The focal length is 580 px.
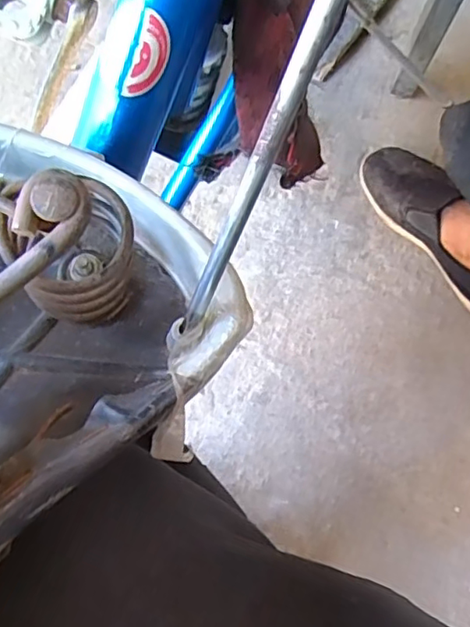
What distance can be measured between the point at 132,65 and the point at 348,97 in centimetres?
62.0

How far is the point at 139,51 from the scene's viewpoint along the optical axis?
23.1 cm

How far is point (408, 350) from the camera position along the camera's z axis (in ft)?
2.301

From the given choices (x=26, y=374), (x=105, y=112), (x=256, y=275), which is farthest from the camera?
(x=256, y=275)

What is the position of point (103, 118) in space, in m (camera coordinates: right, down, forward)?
(-0.056, -0.082, 0.243)

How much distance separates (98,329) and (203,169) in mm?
158

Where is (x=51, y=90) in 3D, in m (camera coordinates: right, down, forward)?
(-0.125, -0.152, 0.391)

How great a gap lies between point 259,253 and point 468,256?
239 mm

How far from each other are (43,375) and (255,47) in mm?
198

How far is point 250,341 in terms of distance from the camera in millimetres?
702

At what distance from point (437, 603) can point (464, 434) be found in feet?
0.593

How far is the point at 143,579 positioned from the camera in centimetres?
18.7

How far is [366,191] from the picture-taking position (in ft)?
2.460

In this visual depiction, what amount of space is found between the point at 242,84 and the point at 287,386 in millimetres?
432

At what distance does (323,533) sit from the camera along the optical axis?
2.121 ft

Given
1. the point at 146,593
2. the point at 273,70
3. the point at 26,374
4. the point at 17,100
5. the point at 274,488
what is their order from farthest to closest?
the point at 17,100
the point at 274,488
the point at 273,70
the point at 26,374
the point at 146,593

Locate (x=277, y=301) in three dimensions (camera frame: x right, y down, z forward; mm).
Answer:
(52, -15, 719)

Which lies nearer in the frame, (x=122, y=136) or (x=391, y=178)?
(x=122, y=136)

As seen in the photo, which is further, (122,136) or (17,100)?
(17,100)

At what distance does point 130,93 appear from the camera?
23.8 cm

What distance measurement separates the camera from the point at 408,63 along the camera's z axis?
708 millimetres

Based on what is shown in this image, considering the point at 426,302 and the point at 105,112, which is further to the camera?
the point at 426,302

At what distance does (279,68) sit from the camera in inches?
12.08
